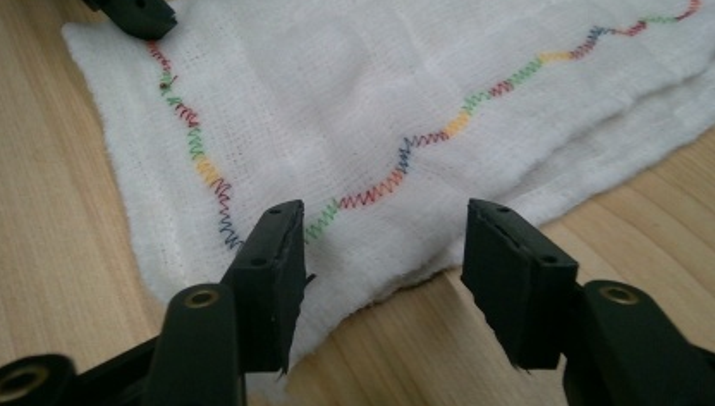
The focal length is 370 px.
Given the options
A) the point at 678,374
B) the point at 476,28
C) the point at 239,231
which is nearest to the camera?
the point at 678,374

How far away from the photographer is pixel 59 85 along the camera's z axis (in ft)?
0.443

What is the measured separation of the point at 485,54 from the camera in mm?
149

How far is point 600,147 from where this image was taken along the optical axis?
0.139 m

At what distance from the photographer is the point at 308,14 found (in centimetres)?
15.2

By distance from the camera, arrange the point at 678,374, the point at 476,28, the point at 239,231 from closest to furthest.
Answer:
1. the point at 678,374
2. the point at 239,231
3. the point at 476,28

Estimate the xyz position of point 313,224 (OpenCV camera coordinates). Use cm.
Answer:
(-1.1, 0.6, 9.8)

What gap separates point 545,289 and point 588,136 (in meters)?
0.100

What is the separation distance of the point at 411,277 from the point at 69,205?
11.0 cm

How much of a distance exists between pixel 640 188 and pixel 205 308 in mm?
146

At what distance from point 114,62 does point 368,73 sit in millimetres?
97

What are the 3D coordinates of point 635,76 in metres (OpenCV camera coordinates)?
(0.113, -0.052, 0.152)

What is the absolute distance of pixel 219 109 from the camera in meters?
0.132

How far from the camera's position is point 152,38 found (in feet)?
0.473

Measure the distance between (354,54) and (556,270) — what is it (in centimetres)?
11.0

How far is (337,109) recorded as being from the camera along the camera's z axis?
135 mm

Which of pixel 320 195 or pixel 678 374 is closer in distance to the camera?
pixel 678 374

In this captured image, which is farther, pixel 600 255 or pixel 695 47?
pixel 695 47

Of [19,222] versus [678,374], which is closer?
[678,374]

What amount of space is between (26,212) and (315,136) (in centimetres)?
9.3

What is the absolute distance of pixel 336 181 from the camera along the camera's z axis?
0.339ft

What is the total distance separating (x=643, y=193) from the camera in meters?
0.132

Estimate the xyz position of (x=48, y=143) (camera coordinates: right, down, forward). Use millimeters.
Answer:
(-105, -20, 125)
